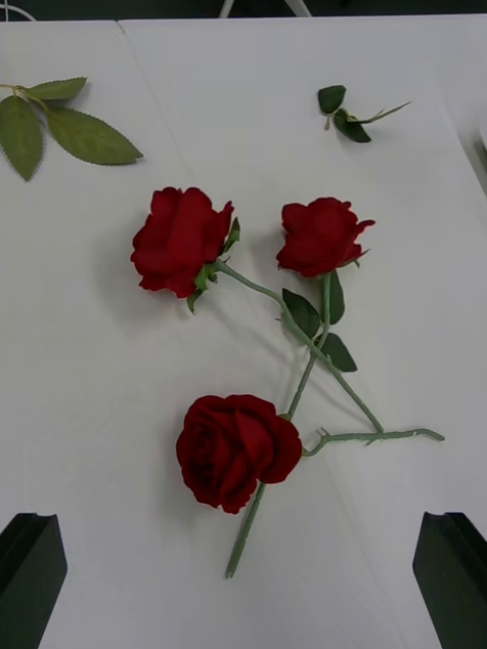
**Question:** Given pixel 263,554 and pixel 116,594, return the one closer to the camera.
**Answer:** pixel 116,594

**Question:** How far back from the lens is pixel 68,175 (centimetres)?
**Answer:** 32.5 centimeters

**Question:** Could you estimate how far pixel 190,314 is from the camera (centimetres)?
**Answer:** 34.8 centimeters

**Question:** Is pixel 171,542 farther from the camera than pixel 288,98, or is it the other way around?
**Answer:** pixel 288,98

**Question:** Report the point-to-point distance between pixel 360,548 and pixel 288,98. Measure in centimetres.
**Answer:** 47.5 centimeters

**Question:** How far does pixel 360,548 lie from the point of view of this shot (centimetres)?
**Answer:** 37.5 centimeters

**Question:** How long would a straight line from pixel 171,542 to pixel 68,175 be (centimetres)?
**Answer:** 30.2 centimeters

